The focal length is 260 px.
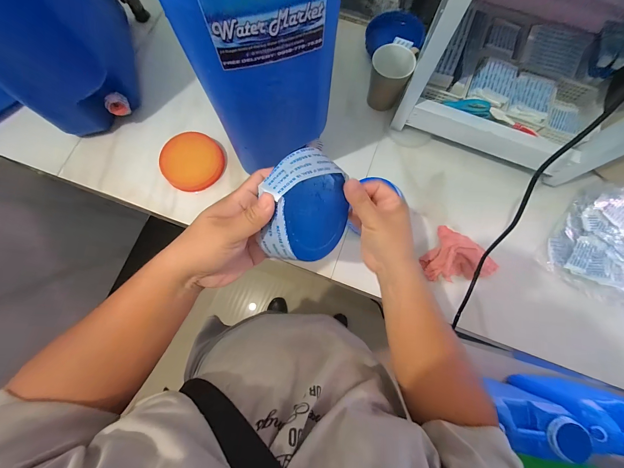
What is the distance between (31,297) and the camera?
752 mm

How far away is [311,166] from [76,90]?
52.1cm

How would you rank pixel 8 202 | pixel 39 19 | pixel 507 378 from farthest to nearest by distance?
1. pixel 507 378
2. pixel 8 202
3. pixel 39 19

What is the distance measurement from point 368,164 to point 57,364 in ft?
1.789

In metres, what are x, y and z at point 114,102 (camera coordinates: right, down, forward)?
(-0.386, -0.258, 0.516)

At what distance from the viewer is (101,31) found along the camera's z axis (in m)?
0.497

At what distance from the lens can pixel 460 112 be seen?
495 millimetres

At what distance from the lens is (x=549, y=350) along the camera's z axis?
0.489 metres

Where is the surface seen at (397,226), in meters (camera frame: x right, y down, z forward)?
(0.105, -0.009, 0.324)

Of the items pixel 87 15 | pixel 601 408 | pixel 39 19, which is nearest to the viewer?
pixel 39 19

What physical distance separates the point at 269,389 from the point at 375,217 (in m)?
0.226

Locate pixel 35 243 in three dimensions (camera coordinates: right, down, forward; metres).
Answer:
(-0.748, 0.027, 0.713)

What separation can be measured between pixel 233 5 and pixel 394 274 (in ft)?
1.016

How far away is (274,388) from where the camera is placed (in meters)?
0.281

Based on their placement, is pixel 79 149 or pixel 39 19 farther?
pixel 79 149

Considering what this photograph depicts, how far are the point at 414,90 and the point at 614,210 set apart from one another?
0.438m

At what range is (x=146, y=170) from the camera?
544mm

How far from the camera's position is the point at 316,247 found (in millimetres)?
306

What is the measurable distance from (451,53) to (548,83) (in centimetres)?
18.0

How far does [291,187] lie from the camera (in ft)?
0.826

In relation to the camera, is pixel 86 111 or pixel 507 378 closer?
pixel 86 111

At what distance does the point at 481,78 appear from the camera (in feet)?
1.557

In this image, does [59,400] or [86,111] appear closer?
[59,400]
